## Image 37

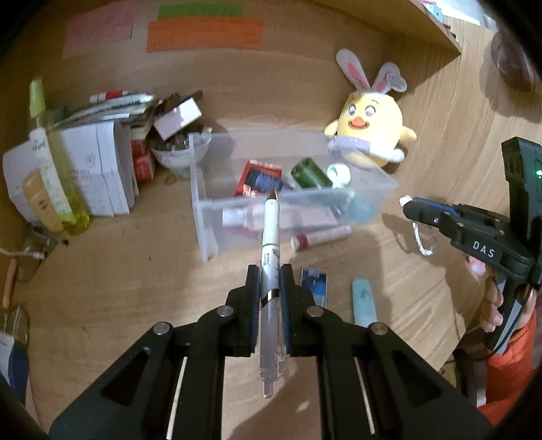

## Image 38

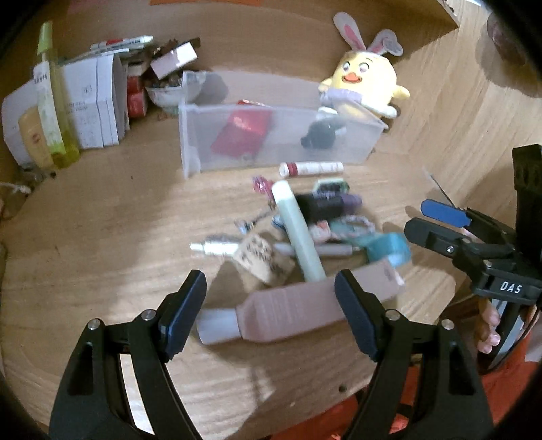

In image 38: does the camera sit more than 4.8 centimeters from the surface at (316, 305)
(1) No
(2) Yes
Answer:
(2)
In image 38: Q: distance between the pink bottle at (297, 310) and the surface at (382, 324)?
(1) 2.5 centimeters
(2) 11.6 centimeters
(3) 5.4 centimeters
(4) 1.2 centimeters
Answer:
(3)
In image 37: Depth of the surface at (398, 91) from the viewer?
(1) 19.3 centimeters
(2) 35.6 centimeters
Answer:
(2)
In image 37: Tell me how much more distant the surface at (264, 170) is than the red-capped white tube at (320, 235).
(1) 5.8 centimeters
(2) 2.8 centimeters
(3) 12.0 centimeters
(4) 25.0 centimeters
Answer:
(1)
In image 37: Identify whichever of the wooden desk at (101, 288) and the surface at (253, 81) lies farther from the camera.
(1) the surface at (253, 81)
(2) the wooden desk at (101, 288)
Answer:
(1)
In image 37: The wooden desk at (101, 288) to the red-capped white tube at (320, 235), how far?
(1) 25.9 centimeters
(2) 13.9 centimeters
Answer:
(1)
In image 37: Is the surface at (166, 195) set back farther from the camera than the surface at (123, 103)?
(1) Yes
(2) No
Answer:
(1)
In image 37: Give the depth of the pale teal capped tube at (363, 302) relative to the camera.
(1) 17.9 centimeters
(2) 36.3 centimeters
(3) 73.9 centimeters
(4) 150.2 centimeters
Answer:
(1)
